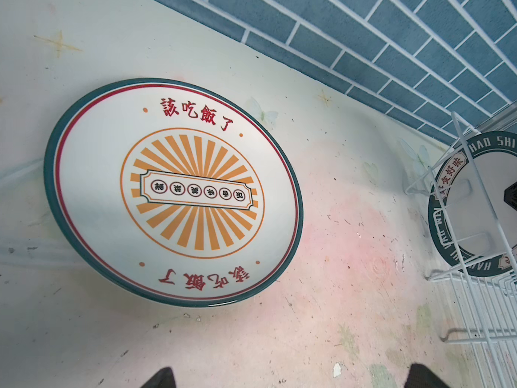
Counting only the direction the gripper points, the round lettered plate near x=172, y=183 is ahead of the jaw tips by 0.16 m.
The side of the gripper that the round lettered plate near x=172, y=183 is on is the left.
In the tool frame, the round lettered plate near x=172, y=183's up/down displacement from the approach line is 0.02 m up.
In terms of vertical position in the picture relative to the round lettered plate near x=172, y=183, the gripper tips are further down.
